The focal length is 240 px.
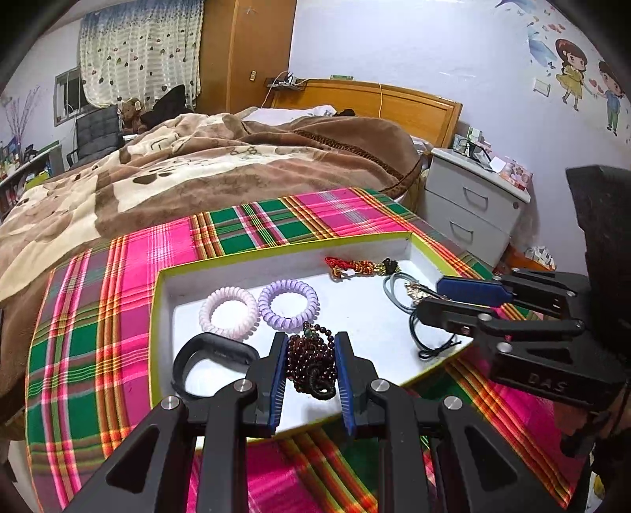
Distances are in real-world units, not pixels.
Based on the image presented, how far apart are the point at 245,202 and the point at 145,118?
1986 mm

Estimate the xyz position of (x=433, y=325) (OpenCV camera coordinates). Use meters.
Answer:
(0.078, 0.032, 0.141)

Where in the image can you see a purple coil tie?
(288, 304)

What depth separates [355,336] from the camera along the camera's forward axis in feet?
0.641

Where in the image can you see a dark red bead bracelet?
[310, 361]

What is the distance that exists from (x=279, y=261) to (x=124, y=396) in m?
0.185

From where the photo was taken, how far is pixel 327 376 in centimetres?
10.4

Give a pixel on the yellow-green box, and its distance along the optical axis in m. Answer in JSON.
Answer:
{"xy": [158, 300], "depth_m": 0.168}

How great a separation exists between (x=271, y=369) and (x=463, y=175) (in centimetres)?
90.1

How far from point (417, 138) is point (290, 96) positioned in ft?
3.872

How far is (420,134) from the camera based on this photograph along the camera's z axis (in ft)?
3.320

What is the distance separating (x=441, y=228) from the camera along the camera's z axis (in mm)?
831

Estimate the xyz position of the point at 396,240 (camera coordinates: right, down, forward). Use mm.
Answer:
(99, -42, 274)

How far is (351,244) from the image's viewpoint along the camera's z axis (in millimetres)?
254

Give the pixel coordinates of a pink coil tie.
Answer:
(229, 312)

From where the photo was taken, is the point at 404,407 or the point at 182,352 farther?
the point at 182,352

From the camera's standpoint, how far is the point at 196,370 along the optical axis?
156mm

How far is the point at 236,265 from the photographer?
8.43 inches

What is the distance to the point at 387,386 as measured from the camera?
2.97 inches

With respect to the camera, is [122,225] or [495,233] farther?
[495,233]

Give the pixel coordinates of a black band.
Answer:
[209,357]

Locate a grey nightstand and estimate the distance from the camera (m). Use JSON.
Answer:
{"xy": [473, 205], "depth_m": 0.706}

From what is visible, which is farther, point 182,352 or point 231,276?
point 231,276
